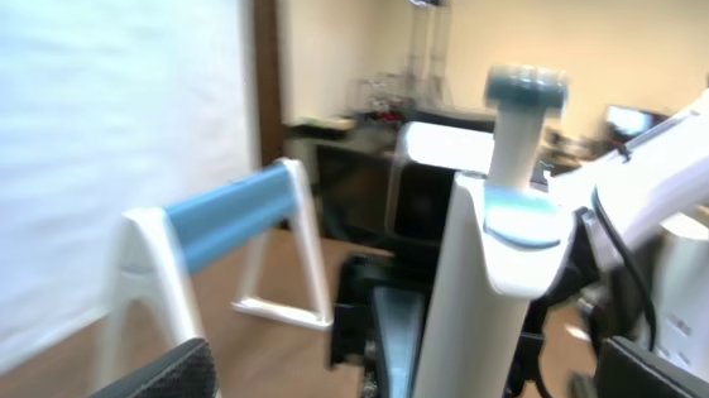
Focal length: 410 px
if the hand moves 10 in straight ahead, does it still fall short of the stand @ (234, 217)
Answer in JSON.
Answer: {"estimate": true}
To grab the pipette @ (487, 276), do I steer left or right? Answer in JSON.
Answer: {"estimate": "right"}
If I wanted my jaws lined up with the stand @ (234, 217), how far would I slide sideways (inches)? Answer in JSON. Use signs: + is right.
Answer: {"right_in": -8}
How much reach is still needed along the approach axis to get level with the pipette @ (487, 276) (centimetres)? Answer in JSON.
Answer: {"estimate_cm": 2}
